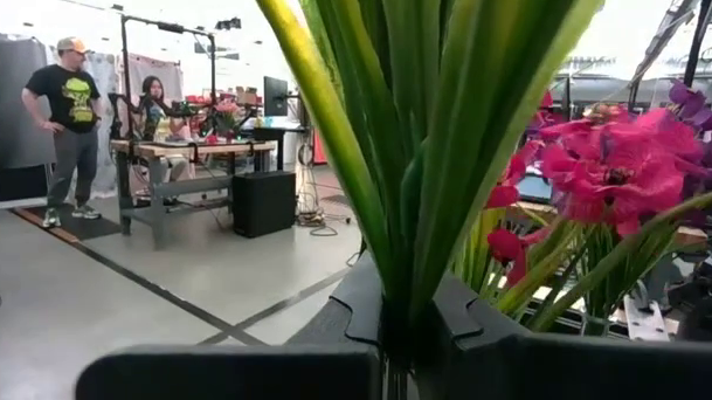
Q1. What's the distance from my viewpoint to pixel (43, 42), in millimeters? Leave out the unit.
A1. 3545

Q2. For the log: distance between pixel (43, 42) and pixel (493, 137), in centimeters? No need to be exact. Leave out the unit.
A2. 478

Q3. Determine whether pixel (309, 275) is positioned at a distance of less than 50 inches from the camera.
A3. No.

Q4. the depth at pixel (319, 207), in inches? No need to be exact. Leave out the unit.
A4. 170

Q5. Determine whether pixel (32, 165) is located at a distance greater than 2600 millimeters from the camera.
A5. Yes.

